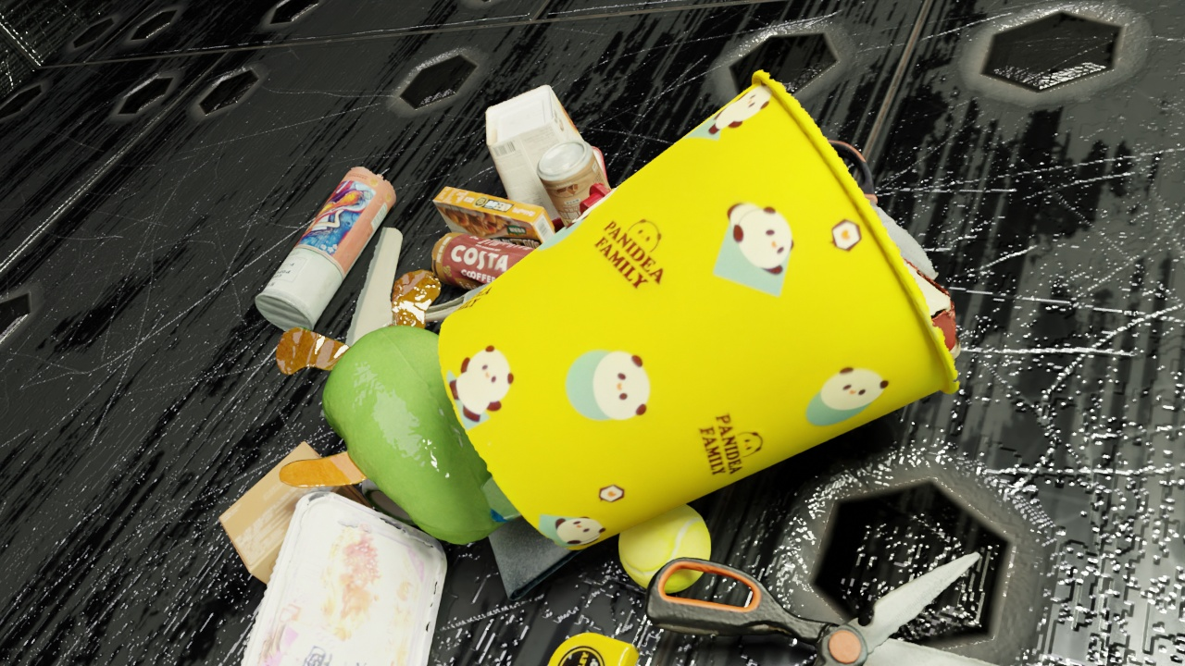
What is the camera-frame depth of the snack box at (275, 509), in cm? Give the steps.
Opposite edges: (247, 571), (356, 489)
Physical size across the view ≈ 11.5 cm
Size in pixels = √((356 − 247)² + (571 − 489)²) = 136 px
Focal length ≈ 850 px
Depth = focal length × physical size / size in pixels = 850 × 11.5 / 136 = 71.9 cm
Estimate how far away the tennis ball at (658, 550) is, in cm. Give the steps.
Opposite edges: (624, 571), (709, 533)
Physical size across the view ≈ 6.6 cm
Size in pixels = √((709 − 624)² + (571 − 533)²) = 93 px
Depth = focal length × physical size / size in pixels = 850 × 6.6 / 93 = 60.3 cm
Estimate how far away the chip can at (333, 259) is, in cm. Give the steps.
Opposite edges: (382, 176), (274, 325)
Physical size across the view ≈ 22.0 cm
Size in pixels = √((382 − 274)² + (325 − 176)²) = 184 px
Depth = focal length × physical size / size in pixels = 850 × 22.0 / 184 = 101.6 cm
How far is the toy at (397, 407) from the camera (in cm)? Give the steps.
Opposite edges: (409, 273), (497, 528)
Physical size across the view ≈ 21.4 cm
Size in pixels = √((497 − 409)² + (528 − 273)²) = 270 px
Depth = focal length × physical size / size in pixels = 850 × 21.4 / 270 = 67.4 cm
